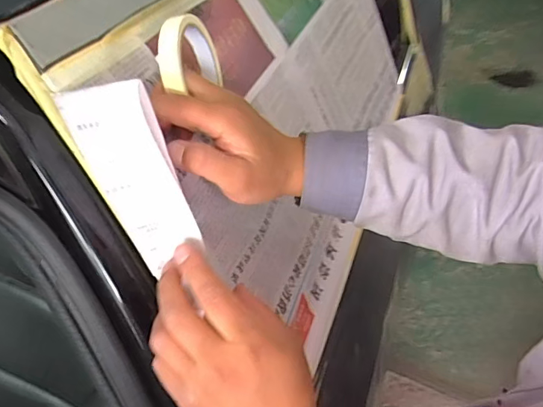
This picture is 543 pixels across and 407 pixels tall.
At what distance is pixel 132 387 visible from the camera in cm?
36.5

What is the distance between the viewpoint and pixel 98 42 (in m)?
0.352

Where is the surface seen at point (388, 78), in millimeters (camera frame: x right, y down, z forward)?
(229, -245, 891)

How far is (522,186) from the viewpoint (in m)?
0.357

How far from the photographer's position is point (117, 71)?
1.179ft

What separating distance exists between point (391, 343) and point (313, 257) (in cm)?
123.1

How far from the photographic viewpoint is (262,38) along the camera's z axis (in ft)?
1.795

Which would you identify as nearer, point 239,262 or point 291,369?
point 291,369

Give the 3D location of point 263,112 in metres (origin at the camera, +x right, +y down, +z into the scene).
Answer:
(-0.009, -0.104, 0.520)

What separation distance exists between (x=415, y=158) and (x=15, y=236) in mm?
310

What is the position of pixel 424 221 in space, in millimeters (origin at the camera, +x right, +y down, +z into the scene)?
(130, 16, 385)

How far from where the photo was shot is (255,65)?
0.527 m

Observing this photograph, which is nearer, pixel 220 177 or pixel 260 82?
pixel 220 177

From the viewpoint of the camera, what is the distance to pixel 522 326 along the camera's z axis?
1.667 meters

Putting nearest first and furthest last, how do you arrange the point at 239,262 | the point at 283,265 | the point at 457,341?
the point at 239,262, the point at 283,265, the point at 457,341

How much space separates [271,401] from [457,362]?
4.980 feet

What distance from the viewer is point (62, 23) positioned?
33.1cm

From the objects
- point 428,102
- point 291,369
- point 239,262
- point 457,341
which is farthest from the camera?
point 457,341

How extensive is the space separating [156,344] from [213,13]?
0.342 meters

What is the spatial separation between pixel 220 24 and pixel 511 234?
13.90 inches

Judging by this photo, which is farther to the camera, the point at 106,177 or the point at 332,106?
the point at 332,106

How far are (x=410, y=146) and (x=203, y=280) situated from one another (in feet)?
0.682

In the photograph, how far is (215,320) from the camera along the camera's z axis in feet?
0.996
